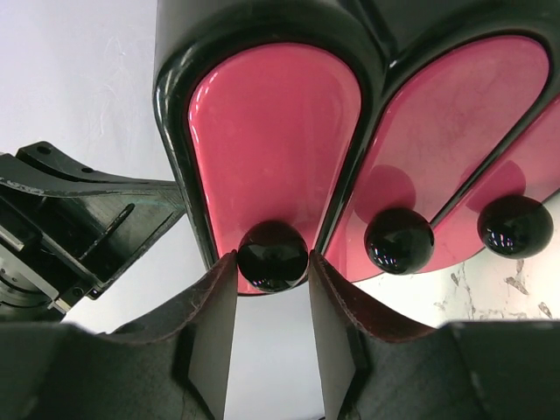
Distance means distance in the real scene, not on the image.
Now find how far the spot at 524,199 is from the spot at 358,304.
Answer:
12.1 centimeters
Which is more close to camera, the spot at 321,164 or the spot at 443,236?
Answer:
the spot at 321,164
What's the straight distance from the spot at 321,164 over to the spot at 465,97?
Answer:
5.1 centimeters
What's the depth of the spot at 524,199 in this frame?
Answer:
15.8 centimeters
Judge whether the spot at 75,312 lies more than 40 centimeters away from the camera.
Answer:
yes
